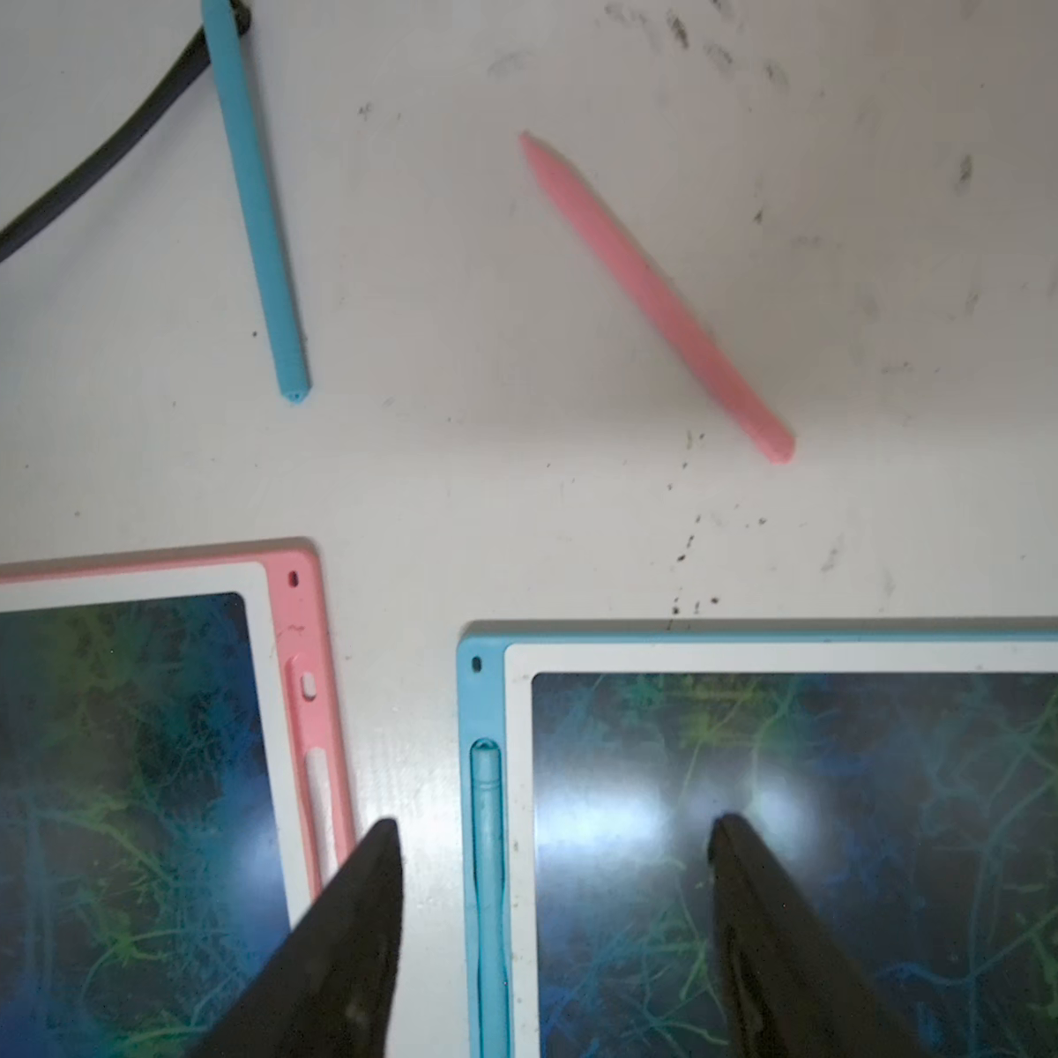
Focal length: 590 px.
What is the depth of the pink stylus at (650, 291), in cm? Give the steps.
Physical size ≈ 12.3 cm
Edges: (521, 134), (789, 460)
Apparent size = √((789 - 521)² + (460 - 134)²) = 422 px
Depth = focal length · physical size / apparent size = 590 · 12.3 / 422 = 17.2 cm
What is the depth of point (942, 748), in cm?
18.2
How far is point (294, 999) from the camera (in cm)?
6.3
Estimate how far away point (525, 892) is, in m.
0.196
